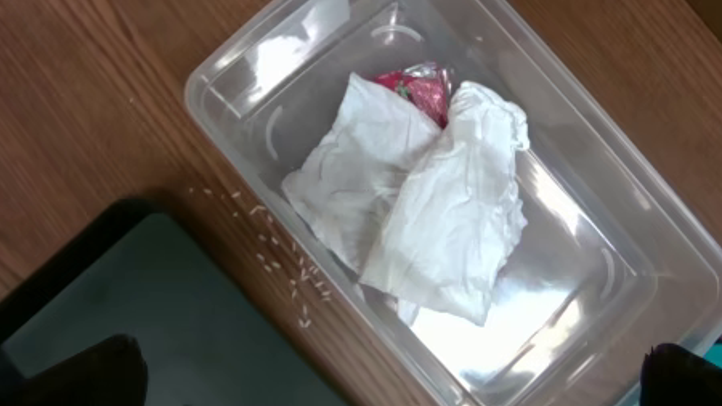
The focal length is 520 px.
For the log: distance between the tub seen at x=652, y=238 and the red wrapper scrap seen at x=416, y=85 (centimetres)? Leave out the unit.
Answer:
20
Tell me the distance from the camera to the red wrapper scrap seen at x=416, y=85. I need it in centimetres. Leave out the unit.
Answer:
38
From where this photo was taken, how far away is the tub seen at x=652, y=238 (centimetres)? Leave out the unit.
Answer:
35
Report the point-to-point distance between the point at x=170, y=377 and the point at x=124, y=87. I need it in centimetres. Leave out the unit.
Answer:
22
